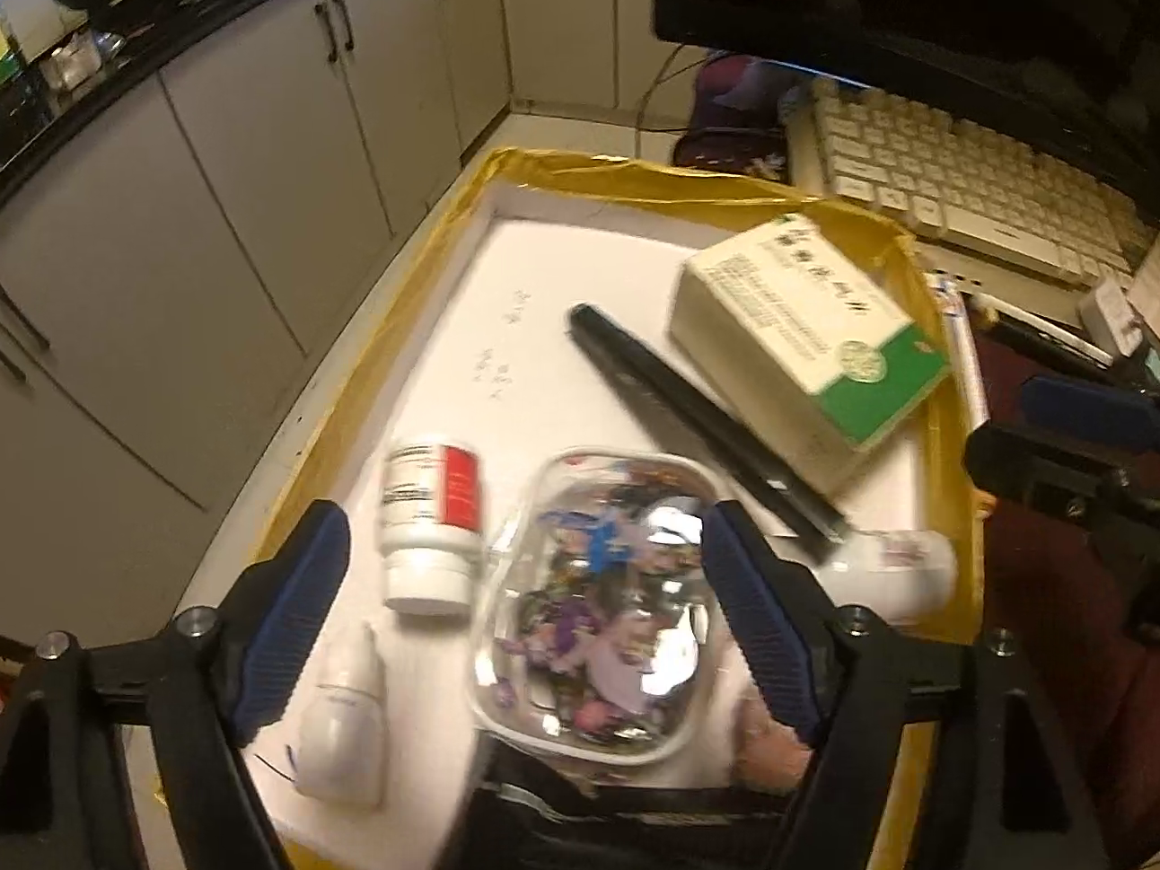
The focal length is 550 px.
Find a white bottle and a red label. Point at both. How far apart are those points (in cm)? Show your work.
White bottle: at (340, 751), depth ≈ 12.8 cm
Red label: at (461, 468), depth ≈ 17.8 cm
Difference across the image ≈ 8.8 cm
Depth difference = 17.8 − 12.8 = 5.0 cm
Total distance = √(difference across the image² + depth difference²) = √(8.8² + 5.0²) = 10.1 cm
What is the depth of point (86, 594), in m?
0.624
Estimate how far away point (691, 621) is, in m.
0.136
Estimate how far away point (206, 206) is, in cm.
74.2
